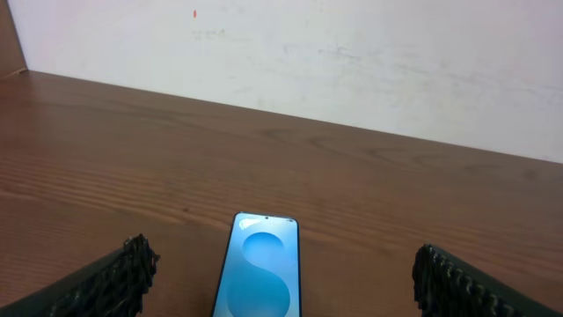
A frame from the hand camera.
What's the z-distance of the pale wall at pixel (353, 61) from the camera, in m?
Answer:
It's 0.552 m away.
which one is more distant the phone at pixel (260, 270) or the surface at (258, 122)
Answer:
The surface at (258, 122), by depth.
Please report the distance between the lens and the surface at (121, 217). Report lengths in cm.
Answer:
Close to 30.5 cm.
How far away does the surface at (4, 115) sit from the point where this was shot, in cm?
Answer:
Roughly 43.2 cm from the viewpoint.
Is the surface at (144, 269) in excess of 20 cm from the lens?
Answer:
no
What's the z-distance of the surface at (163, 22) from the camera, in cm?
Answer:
Roughly 52.8 cm.
